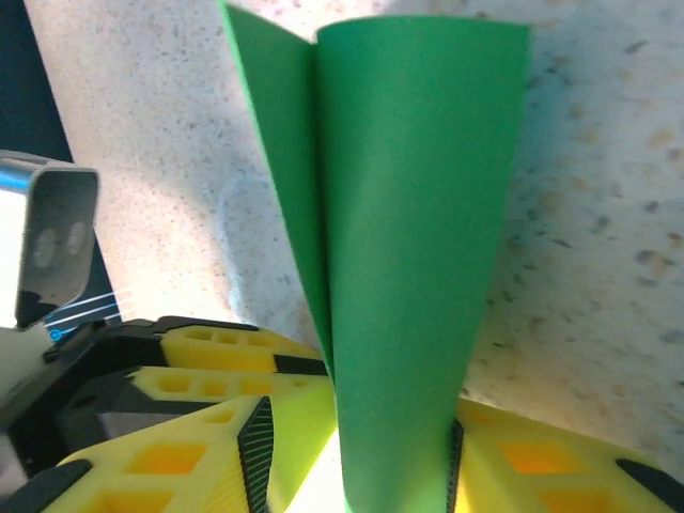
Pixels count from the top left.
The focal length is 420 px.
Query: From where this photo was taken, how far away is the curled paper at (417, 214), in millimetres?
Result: 61 mm
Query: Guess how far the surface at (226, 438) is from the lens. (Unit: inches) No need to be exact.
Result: 3 in
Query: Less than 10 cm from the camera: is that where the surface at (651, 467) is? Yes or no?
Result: yes
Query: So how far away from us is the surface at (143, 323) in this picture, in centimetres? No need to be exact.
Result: 16 cm
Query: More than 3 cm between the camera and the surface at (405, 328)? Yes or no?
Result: yes
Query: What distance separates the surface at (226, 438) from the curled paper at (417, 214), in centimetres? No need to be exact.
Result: 5 cm
